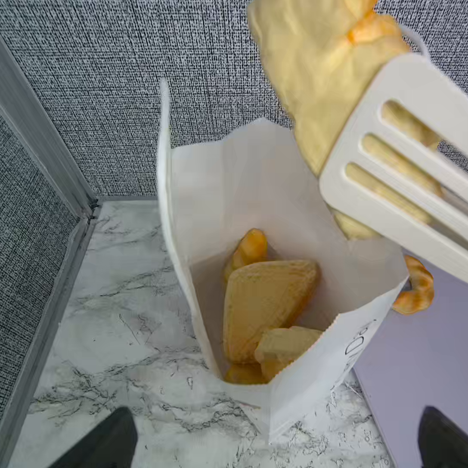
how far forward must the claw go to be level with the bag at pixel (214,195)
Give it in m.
0.240 m.
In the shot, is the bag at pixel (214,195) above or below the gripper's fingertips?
Above.
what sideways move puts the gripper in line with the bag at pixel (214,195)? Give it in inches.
2.3 in to the left.
